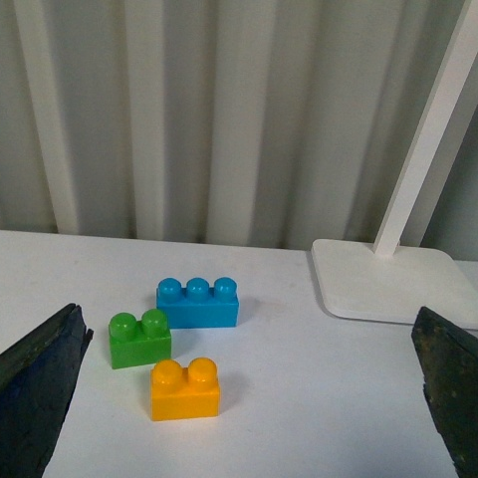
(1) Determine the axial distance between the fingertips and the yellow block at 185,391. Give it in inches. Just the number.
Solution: 6.7
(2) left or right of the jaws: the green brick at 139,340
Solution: left
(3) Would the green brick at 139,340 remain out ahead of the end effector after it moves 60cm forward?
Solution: no
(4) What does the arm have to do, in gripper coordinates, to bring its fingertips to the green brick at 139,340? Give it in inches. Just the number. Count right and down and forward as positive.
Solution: (-3.1, 8.9, 9.1)
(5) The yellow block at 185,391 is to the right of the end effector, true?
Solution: no
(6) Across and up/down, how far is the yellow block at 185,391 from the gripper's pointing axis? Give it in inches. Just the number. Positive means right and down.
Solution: (-1.2, 9.2)
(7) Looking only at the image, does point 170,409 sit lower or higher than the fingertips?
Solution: lower
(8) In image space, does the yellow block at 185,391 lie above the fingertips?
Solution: no
